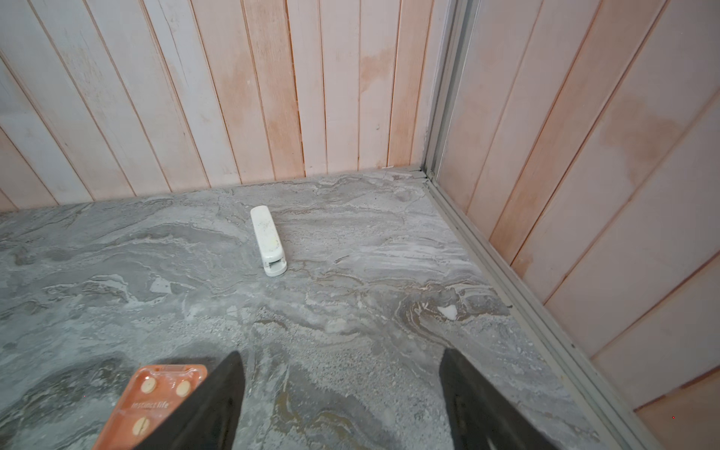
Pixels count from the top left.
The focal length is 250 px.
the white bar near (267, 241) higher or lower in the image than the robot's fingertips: higher
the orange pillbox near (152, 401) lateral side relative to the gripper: left
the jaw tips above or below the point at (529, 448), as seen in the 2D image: above
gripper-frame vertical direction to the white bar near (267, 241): down
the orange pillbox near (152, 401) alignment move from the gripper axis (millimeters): left by 172, down by 143
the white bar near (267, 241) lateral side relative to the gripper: left
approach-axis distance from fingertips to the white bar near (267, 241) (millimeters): 230
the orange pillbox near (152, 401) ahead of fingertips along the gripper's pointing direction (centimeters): 6.8
